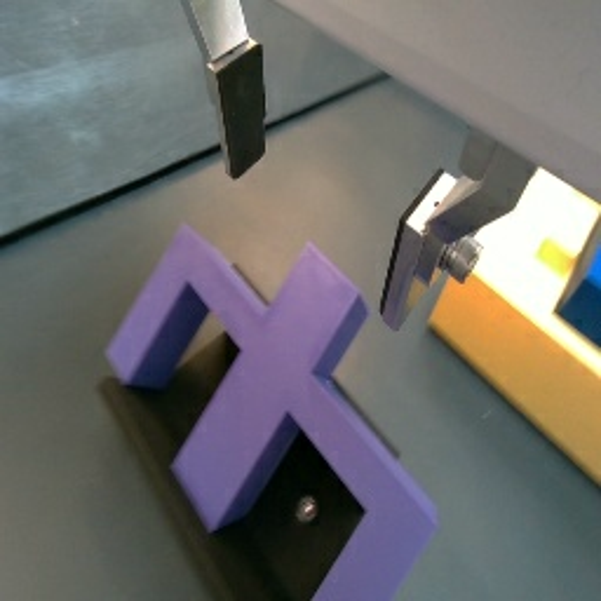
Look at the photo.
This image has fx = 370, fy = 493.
Query: From where the camera is, is the spot at column 29, row 362 the more distant one compared to the spot at column 346, row 233?
Result: no
Query: I want to know how far the spot at column 501, row 358 is from the spot at column 346, row 233.
Result: 14.3 cm
Query: Please compare the spot at column 522, row 515 and the spot at column 231, row 555 and say which is nearer to the camera.
Result: the spot at column 231, row 555
Query: Compare the depth of the spot at column 22, row 419 and the spot at column 146, row 252; which is closer to the camera?
Result: the spot at column 22, row 419
Query: Judge whether the spot at column 501, row 358 lies more than 15 cm away from the camera.
Result: yes
